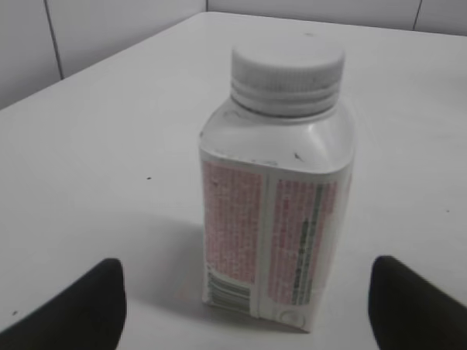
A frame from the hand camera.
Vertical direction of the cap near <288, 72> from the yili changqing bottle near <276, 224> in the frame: up
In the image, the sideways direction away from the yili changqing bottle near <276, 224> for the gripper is left.
